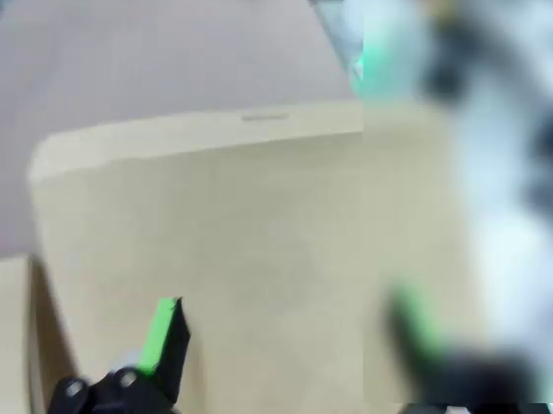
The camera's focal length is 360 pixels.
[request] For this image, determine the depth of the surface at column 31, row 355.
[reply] 0.173 m
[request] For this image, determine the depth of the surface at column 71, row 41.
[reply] 0.446 m
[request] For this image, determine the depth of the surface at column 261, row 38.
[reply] 0.462 m
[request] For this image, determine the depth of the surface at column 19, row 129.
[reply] 0.361 m
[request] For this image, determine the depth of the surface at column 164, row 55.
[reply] 0.433 m
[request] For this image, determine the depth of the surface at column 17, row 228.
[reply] 0.301 m
